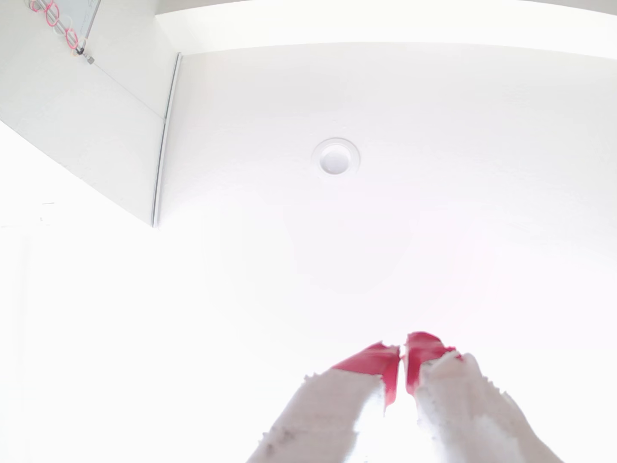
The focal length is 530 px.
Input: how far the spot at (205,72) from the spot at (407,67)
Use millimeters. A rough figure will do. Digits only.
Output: 303
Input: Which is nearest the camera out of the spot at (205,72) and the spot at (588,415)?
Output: spot at (588,415)
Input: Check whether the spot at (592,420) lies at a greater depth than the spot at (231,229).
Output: No.
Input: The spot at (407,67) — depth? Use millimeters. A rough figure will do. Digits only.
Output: 705
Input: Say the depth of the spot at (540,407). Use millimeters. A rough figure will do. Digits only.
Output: 565
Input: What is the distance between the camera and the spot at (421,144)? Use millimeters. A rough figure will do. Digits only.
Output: 672
